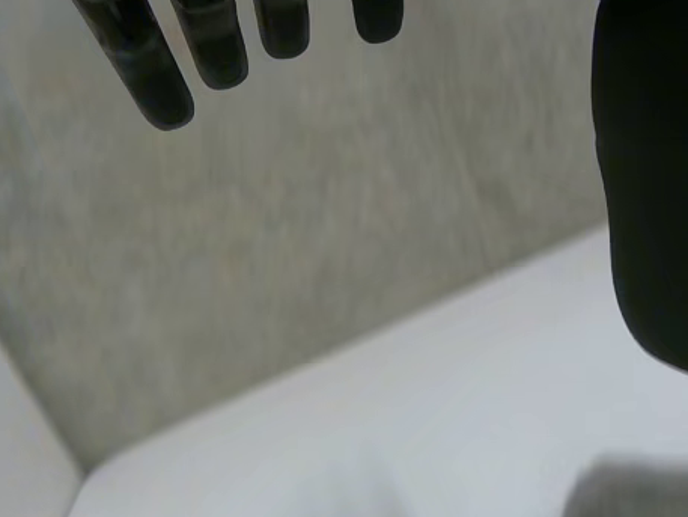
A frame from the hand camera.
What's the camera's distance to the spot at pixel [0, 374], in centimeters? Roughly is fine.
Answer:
Close to 66 cm.
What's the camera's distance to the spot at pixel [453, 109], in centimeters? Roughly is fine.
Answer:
Close to 72 cm.
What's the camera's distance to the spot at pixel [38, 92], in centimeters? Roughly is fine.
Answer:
Close to 64 cm.
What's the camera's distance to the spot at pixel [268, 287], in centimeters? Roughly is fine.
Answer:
Close to 72 cm.
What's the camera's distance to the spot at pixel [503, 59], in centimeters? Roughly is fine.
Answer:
Close to 71 cm.
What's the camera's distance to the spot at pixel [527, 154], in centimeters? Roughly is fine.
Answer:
Close to 74 cm.
